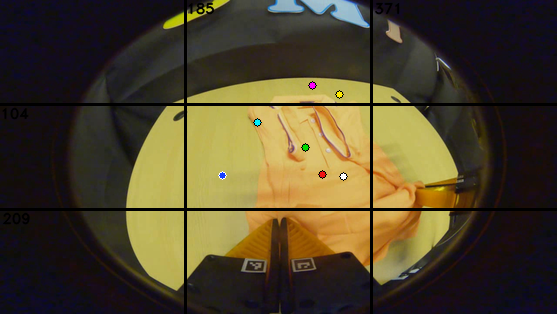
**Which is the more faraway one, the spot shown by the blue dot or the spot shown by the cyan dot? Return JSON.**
{"result": "spot shown by the cyan dot"}

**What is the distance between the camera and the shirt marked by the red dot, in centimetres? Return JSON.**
{"result_cm": 23.1}

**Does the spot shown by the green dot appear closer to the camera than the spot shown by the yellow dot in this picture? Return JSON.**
{"result": true}

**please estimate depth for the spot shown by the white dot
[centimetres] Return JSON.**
{"result_cm": 22.6}

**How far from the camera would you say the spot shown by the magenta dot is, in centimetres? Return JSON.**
{"result_cm": 44.7}

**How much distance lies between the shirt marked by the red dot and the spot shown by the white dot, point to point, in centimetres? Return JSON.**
{"result_cm": 4.0}

